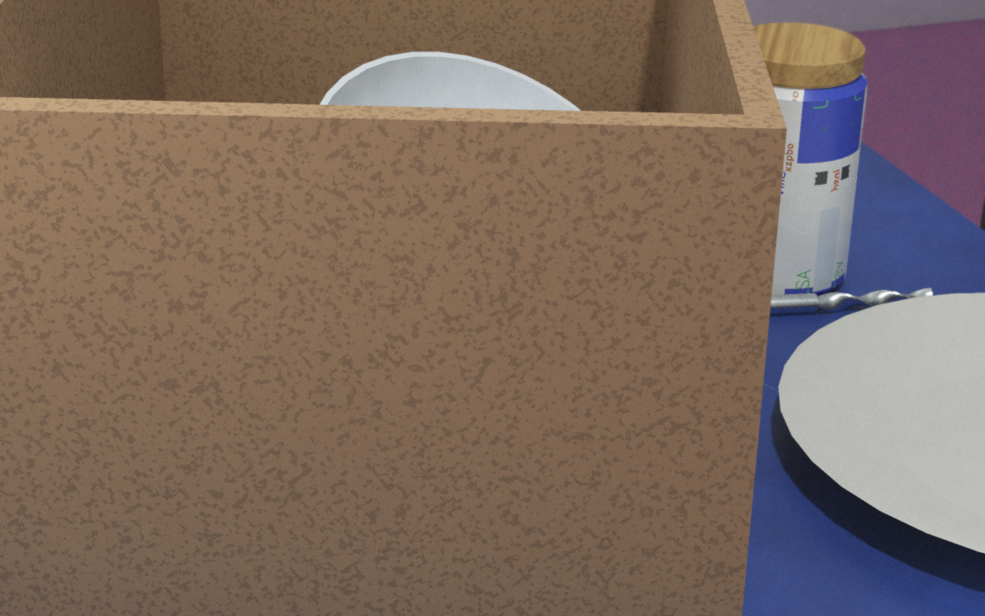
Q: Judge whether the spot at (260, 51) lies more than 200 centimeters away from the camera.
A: nope
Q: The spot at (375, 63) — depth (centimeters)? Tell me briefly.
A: The spot at (375, 63) sits about 82.9 centimeters away.
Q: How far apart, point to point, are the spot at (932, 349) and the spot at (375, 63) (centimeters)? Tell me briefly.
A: About 31.2 centimeters apart.
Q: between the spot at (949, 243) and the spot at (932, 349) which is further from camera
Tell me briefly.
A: The spot at (949, 243), I'd say.
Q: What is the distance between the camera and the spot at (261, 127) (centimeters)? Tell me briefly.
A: I'd say 56.7 centimeters.
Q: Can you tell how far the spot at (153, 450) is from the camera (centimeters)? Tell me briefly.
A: The depth is 62.2 centimeters.
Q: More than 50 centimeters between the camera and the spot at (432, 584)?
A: yep
